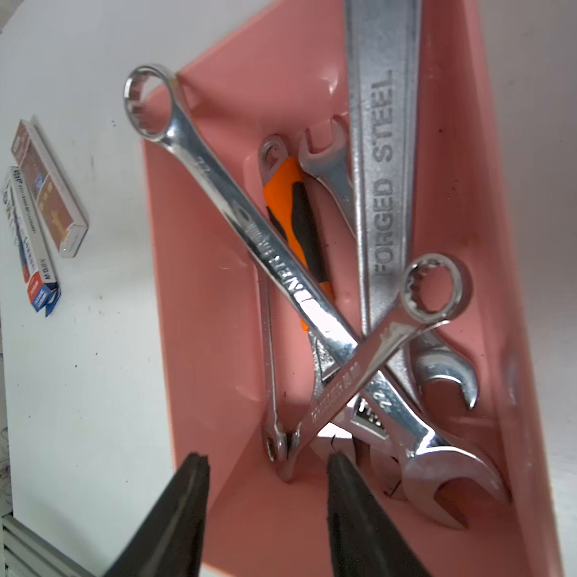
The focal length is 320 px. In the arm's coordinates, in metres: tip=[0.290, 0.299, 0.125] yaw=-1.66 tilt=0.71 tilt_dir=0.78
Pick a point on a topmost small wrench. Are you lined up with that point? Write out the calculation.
Topmost small wrench: pixel (370, 370)
Spot straight below the gripper: (341, 398)
Error right in the picture ≈ 0.016 m
Error up in the picture ≈ 0.017 m
Picture right, in the arm's axes = (cos(yaw), sin(yaw)) = (cos(-1.66), sin(-1.66)) = (-0.089, -0.996)
Picture up, in the arm's axes = (-sin(yaw), cos(yaw)) = (0.996, -0.089)
Move = error right × picture right + error up × picture up = 0.016 × (-0.089, -0.996) + 0.017 × (0.996, -0.089) = (0.016, -0.017) m
New position = tip + move = (0.290, 0.299) + (0.016, -0.017) = (0.306, 0.282) m
Distance to move = √(0.016² + (-0.017)²) = 0.023 m
Lined up (within 0.02 m)? 0.023 ≥ 0.02, so no
